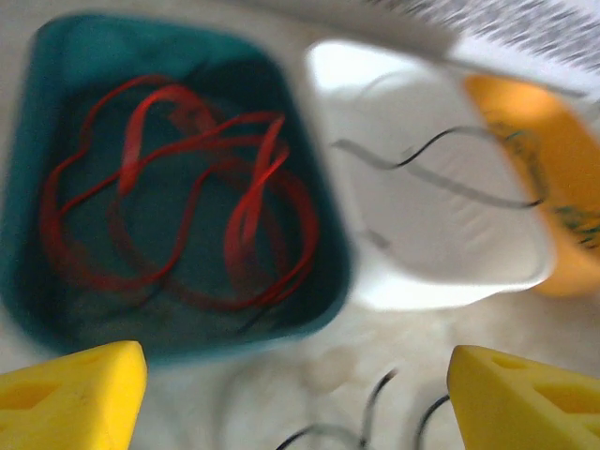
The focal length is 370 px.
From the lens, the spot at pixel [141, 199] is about 25.2 cm away.
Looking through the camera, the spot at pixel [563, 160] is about 41.5 cm away.
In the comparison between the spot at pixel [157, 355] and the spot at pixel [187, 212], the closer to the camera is the spot at pixel [157, 355].
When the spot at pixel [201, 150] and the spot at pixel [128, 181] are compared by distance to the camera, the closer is the spot at pixel [128, 181].
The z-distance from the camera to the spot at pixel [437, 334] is 27.0 cm.
